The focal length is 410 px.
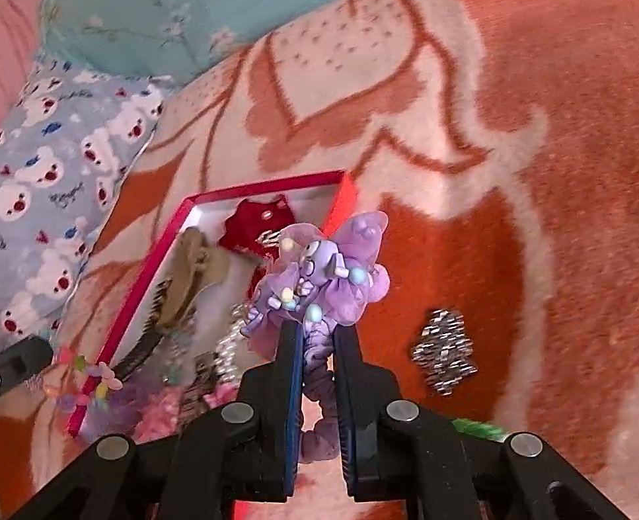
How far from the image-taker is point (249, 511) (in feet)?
0.72

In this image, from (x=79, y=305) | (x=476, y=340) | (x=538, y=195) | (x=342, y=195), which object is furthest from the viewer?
(x=79, y=305)

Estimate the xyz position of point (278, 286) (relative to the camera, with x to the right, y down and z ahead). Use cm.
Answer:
(-1.2, 0.8, 12.3)

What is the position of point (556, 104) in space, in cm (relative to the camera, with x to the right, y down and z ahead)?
(19.2, -12.1, 27.1)

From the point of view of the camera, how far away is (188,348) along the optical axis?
328mm

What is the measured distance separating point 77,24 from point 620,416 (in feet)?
2.87

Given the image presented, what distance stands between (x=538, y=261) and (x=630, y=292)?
6.6 cm

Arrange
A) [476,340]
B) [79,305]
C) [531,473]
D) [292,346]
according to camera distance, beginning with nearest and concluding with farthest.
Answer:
[531,473]
[292,346]
[476,340]
[79,305]

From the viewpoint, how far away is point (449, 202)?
11.93 inches

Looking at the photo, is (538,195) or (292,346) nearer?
(292,346)

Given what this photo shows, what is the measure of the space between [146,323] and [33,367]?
0.681ft

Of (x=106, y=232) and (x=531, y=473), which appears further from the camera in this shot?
(x=106, y=232)

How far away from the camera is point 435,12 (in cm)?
36.9

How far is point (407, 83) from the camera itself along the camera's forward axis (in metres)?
0.38

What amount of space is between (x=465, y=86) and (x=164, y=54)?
19.67 inches

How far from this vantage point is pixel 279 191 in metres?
0.37

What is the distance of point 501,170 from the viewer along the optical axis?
11.29 inches

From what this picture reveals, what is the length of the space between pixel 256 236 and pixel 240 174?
0.14 m

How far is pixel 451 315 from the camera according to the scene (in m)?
0.25

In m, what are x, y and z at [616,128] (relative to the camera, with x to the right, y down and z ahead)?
(0.214, -0.089, 0.224)

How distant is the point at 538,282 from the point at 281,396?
0.19 meters

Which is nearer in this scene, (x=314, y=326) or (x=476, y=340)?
(x=314, y=326)

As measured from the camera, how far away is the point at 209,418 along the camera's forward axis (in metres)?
0.08
